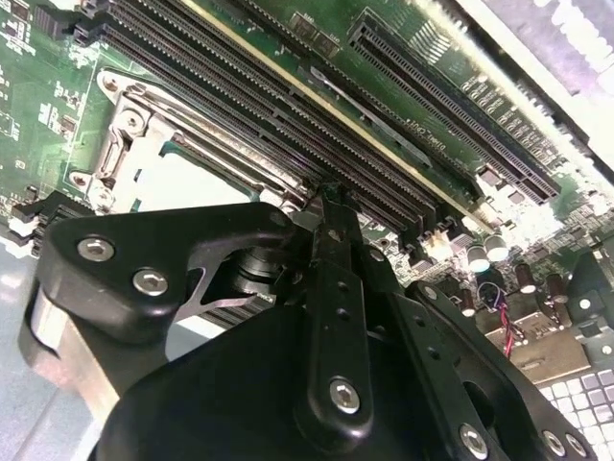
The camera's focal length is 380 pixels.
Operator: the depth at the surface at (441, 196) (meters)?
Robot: The surface at (441, 196) sits 0.136 m from the camera.
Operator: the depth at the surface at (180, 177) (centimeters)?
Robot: Measured from the camera, the surface at (180, 177) is 15.1 cm away.
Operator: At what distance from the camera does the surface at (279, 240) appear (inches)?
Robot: The surface at (279, 240) lies at roughly 4.2 in from the camera.
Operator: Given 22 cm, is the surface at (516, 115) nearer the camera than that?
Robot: Yes
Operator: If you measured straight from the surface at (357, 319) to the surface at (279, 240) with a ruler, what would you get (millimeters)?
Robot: The distance of the surface at (357, 319) from the surface at (279, 240) is about 36 mm.
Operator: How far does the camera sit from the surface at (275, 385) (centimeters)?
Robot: In this image, the depth of the surface at (275, 385) is roughly 6.7 cm.
